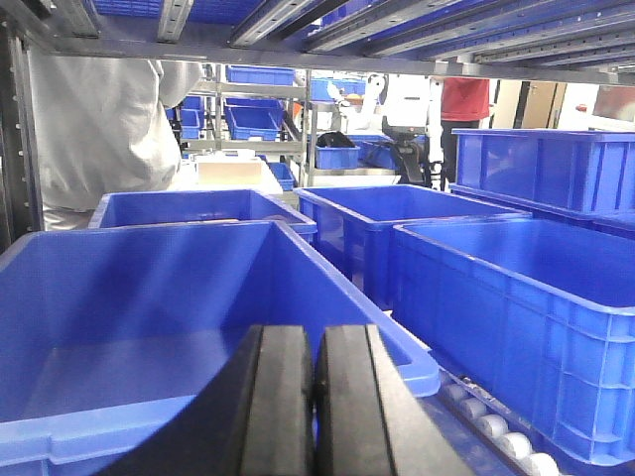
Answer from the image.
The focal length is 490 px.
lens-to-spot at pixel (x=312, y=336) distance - 55.8 centimeters
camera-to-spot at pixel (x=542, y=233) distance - 92.2 centimeters
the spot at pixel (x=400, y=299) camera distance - 79.4 centimeters
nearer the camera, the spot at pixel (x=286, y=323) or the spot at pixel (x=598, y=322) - The spot at pixel (x=598, y=322)
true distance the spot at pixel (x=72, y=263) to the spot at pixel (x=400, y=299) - 48.7 centimeters
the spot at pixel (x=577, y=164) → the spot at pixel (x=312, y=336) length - 63.9 centimeters
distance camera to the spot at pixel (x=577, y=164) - 90.0 centimeters
